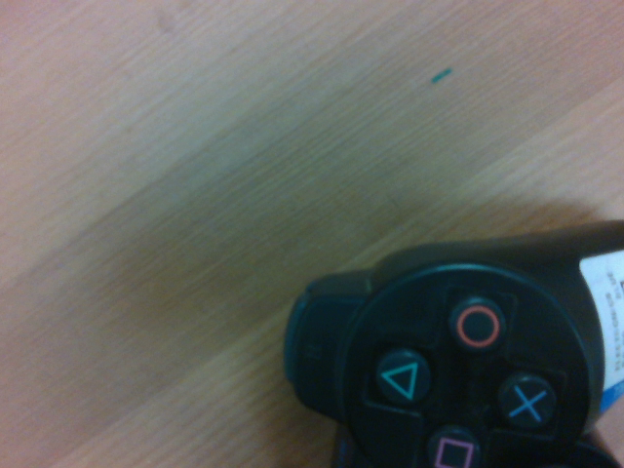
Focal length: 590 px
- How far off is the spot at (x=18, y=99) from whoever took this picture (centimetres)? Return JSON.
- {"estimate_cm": 12.7}
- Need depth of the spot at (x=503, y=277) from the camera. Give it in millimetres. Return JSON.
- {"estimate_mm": 101}
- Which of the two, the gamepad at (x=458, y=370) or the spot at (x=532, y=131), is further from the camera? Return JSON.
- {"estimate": "spot at (x=532, y=131)"}
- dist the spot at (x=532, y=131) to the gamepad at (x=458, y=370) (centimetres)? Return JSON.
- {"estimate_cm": 6.3}
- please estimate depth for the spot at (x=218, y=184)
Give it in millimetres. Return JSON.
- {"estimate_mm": 133}
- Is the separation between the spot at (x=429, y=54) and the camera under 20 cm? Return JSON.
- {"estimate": true}
